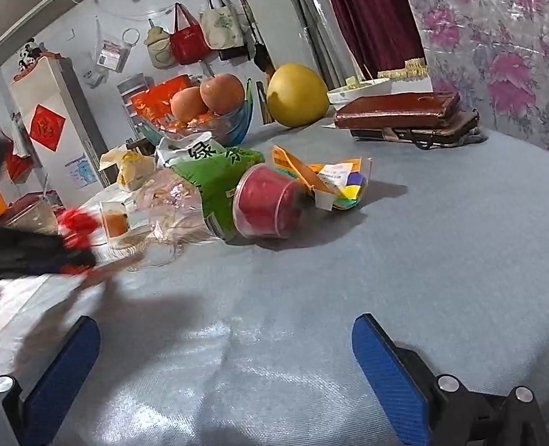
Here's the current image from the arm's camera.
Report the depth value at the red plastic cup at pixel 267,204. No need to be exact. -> It's 21 centimetres away.
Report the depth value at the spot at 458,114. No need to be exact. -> It's 30 centimetres away.
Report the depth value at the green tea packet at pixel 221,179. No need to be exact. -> It's 22 centimetres away.
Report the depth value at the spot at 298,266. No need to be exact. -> It's 18 centimetres away.
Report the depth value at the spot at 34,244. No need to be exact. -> It's 16 centimetres away.
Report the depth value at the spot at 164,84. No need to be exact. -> It's 195 centimetres away.
